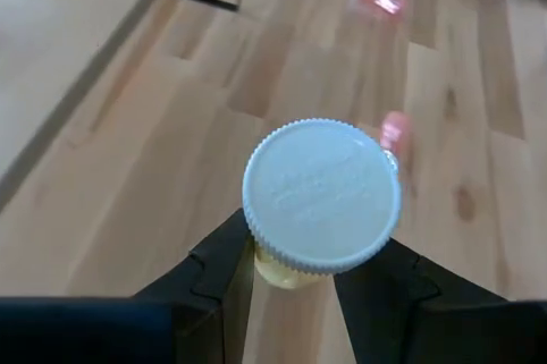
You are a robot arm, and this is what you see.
Query: Depth estimate for the white cap at (321, 188), please. (Unit: cm) Number only.
Result: 6.9
Query: Give your best guess for how wide the white cap at (321, 188) is. (Unit: cm) Number only.
Result: 2.9
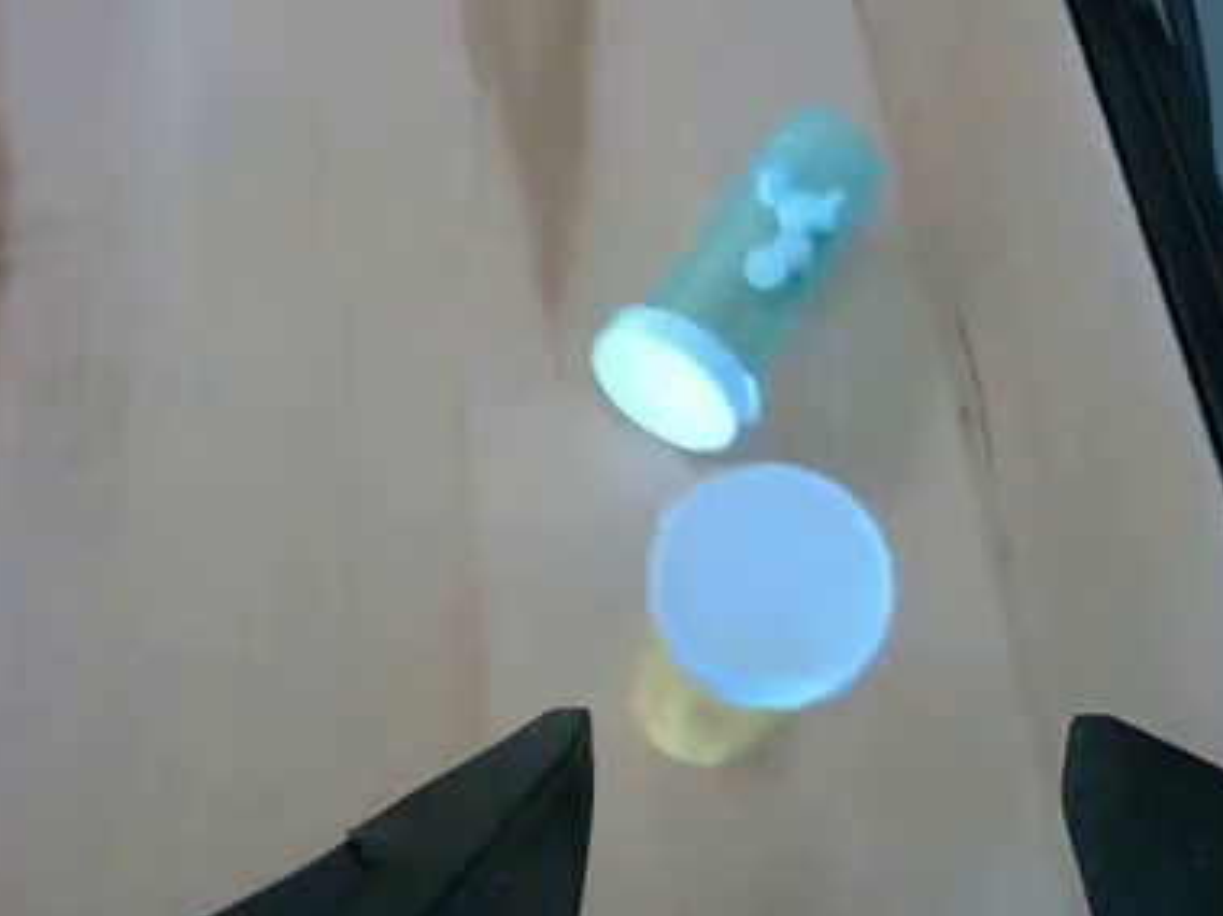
Query: Depth estimate for the white cap at (672, 378), please. (Unit: cm) Number only.
Result: 17.1
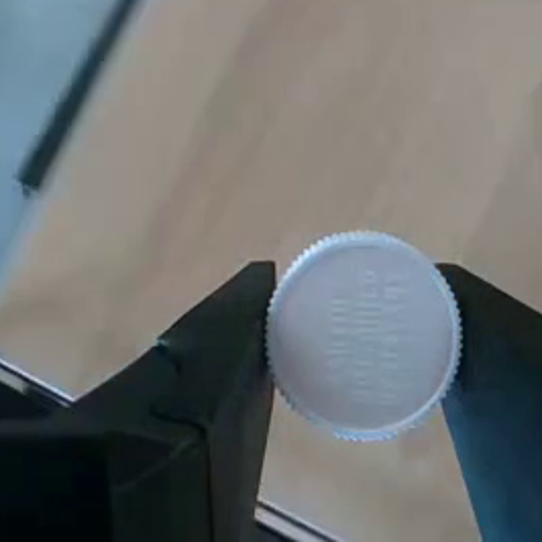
Query: Depth estimate for the white cap, please. (Unit: cm) Number only.
Result: 8.0
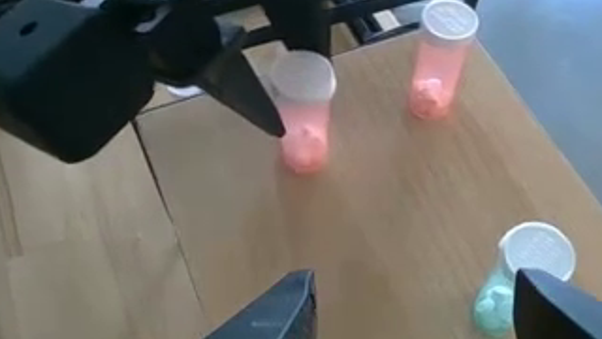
Query: Depth estimate for the pink bottle at (450, 17), please. (Unit: cm) Number only.
Result: 28.6
